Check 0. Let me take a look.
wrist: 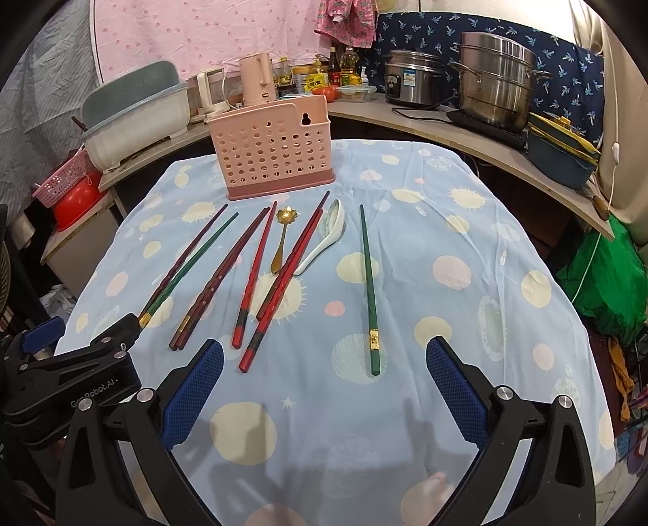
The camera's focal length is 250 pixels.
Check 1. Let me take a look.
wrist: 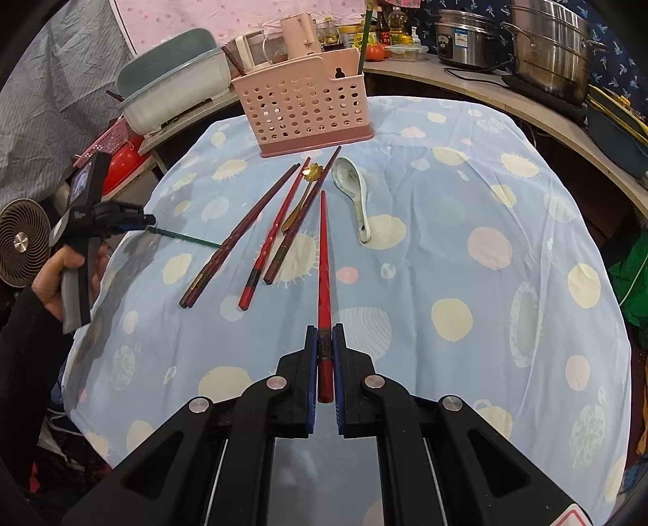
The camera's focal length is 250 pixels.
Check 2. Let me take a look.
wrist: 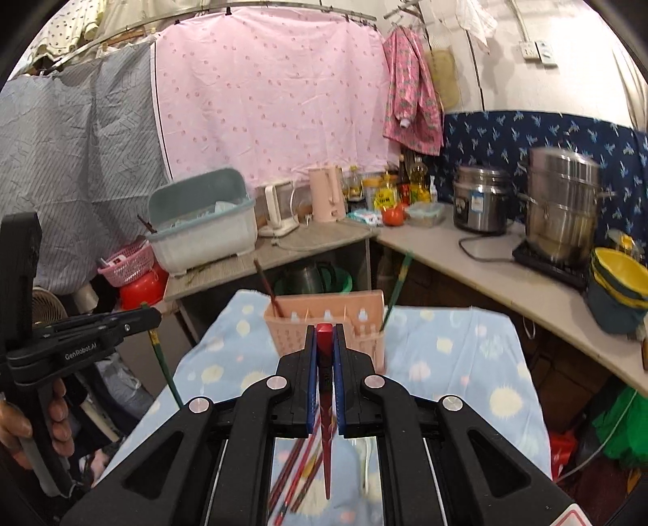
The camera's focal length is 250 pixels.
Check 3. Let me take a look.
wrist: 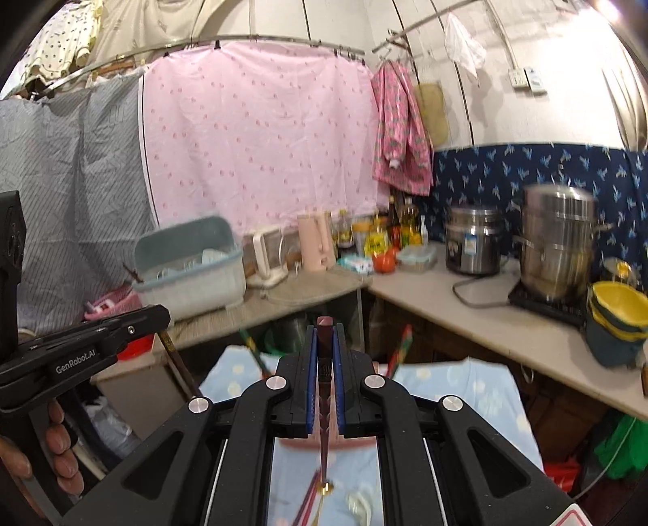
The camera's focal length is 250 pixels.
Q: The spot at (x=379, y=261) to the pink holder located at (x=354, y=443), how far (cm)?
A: about 77.1 centimeters
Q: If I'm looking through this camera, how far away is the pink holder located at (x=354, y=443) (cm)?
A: about 35.0 centimeters
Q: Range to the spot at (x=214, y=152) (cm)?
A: about 85.8 centimeters
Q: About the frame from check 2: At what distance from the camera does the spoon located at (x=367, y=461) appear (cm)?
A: about 27.2 centimeters
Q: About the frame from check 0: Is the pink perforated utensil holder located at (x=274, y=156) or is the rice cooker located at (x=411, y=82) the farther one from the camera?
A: the rice cooker
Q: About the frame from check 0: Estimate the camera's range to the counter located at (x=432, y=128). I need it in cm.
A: about 60.6 centimeters
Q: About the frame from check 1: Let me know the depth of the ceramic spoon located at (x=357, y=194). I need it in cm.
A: about 26.4 centimeters
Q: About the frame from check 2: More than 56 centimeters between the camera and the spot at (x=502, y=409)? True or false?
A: false
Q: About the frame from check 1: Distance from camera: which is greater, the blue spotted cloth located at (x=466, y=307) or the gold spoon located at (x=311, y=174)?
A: the gold spoon
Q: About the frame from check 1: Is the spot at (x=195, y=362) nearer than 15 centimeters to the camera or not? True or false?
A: false
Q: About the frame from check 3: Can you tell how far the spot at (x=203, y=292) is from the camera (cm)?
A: about 74.7 centimeters
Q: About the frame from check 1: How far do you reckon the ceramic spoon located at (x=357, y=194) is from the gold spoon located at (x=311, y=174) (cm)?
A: about 7.5 centimeters
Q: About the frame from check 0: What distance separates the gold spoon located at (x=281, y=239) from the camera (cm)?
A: about 31.0 centimeters
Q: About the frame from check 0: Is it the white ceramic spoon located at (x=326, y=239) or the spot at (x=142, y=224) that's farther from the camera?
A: the spot at (x=142, y=224)
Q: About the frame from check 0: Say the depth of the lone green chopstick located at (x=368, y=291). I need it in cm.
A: about 24.3 centimeters
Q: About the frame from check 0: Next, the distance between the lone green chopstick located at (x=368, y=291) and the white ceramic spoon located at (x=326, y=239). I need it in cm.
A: about 8.9 centimeters
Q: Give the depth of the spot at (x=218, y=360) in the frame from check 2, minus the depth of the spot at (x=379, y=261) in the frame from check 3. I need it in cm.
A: -53.3 centimeters
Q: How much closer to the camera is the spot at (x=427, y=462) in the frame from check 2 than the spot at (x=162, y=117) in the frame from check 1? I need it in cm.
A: 53.2 centimeters
